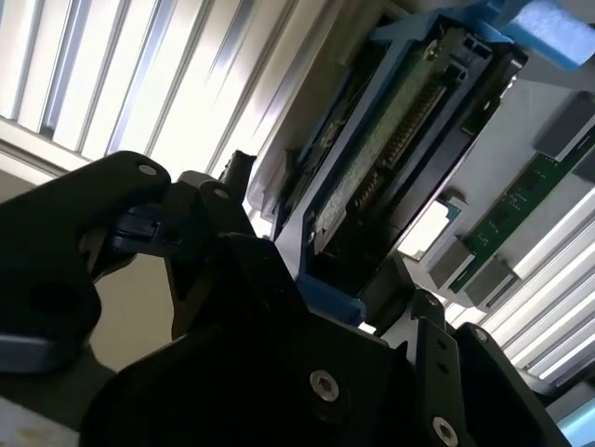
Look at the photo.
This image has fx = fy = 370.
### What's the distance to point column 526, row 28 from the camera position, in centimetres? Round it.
6 centimetres

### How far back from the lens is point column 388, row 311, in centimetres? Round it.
12 centimetres

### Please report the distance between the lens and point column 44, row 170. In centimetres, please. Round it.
25 centimetres

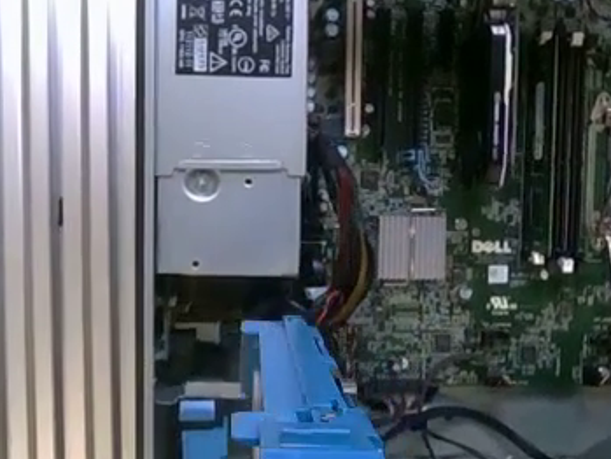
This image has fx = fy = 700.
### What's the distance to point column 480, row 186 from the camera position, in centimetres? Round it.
47 centimetres

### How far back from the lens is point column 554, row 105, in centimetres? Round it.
47 centimetres

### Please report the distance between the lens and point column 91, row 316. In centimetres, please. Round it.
47 centimetres

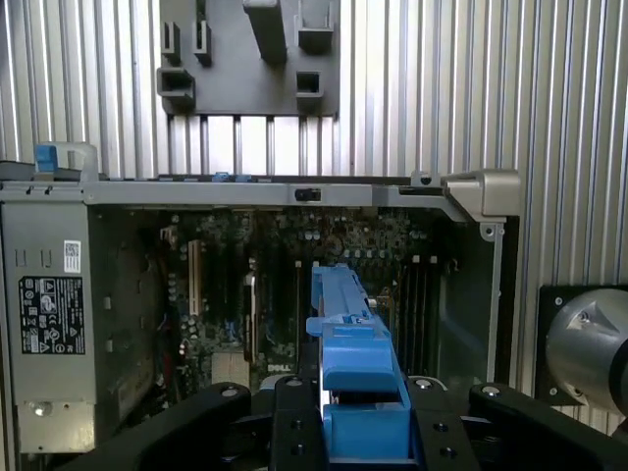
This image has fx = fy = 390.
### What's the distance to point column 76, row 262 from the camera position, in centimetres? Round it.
31 centimetres

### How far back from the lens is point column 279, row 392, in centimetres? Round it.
11 centimetres

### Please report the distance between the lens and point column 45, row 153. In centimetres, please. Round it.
30 centimetres

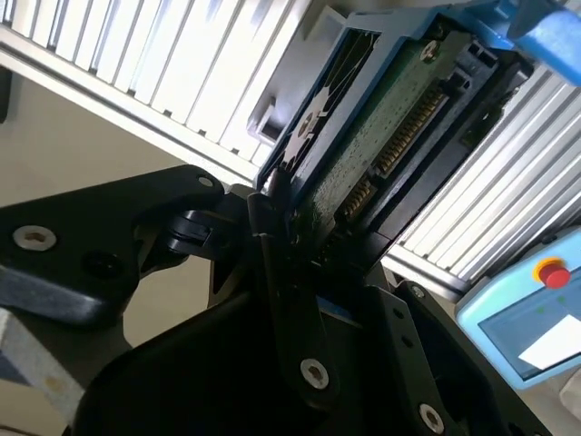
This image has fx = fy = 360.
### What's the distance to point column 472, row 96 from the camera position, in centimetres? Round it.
9 centimetres

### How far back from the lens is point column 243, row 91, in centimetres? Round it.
37 centimetres

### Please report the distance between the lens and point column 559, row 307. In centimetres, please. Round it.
46 centimetres

